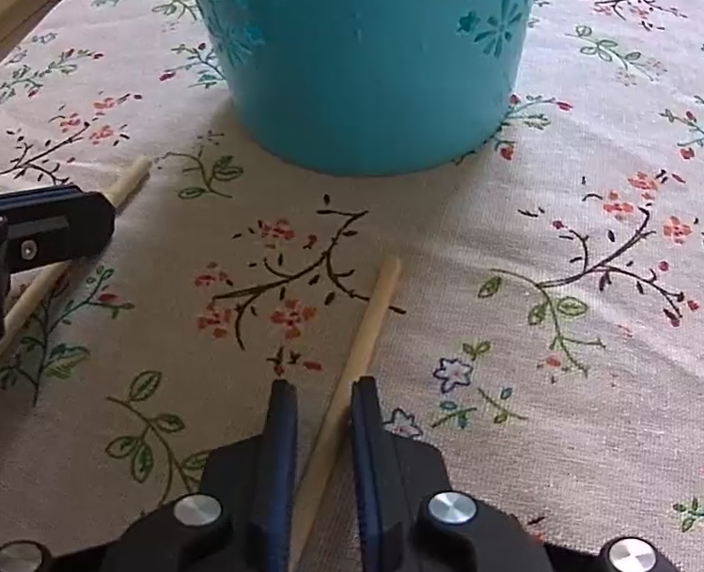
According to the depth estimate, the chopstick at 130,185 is 7 inches from the camera.
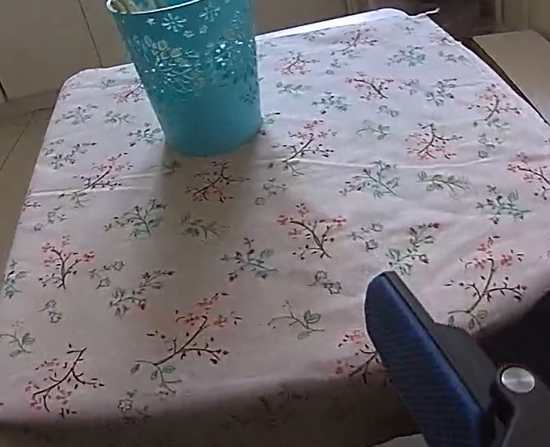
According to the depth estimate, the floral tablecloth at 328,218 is 15 inches from the camera.
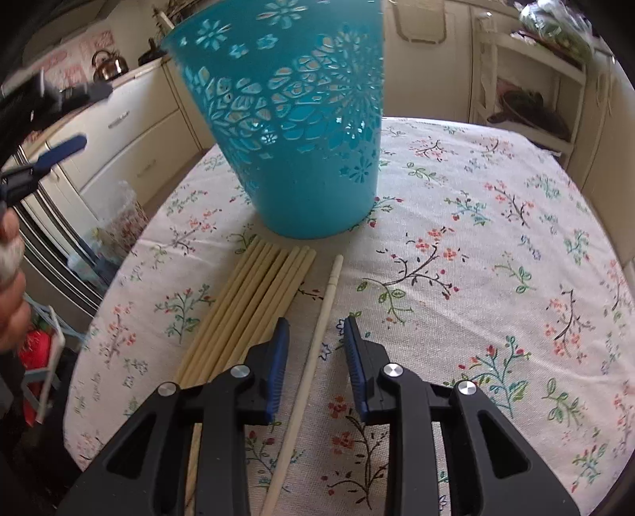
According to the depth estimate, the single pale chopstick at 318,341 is 5 inches from the camera.
